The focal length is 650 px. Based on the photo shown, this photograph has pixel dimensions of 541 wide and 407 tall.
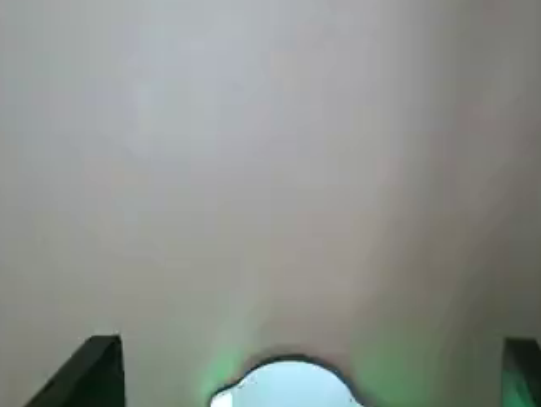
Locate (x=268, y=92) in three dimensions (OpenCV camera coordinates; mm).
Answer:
(-2, -108, 623)

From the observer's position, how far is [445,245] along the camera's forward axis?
672 mm

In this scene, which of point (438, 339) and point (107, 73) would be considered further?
point (438, 339)

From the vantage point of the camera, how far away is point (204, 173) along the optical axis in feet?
2.189

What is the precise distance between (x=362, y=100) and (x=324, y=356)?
30.4 centimetres

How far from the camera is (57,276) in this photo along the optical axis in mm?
739

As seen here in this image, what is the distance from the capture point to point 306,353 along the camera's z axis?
749 millimetres

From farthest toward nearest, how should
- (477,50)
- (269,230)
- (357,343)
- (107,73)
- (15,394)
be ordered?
(15,394) > (357,343) > (269,230) > (107,73) > (477,50)

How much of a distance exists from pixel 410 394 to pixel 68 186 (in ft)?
1.463

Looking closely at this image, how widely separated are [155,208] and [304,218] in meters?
0.155

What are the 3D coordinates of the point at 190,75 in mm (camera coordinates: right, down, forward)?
(-76, -123, 625)

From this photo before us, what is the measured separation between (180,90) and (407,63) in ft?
0.725

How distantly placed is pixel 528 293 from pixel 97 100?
0.494 metres

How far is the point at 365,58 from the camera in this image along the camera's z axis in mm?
597

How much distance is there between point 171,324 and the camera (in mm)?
751

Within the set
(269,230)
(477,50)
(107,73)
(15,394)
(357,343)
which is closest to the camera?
(477,50)

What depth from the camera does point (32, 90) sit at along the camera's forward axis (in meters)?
0.649

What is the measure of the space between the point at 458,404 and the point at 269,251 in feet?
0.970

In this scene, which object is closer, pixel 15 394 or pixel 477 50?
pixel 477 50

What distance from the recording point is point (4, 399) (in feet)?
2.694

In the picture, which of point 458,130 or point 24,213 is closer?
point 458,130

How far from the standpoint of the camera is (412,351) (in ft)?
2.407

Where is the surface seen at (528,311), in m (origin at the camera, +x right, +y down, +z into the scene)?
(0.285, 0.120, 0.696)
